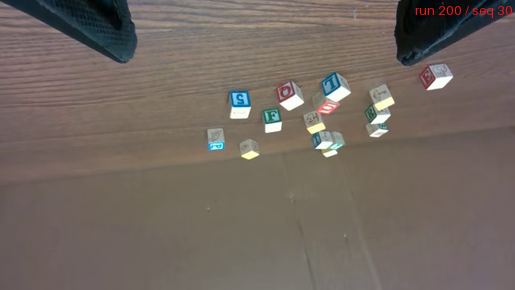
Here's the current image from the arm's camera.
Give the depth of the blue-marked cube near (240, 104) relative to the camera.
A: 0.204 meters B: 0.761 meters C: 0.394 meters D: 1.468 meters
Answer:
C
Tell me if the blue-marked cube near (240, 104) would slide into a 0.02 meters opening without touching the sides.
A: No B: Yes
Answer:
A
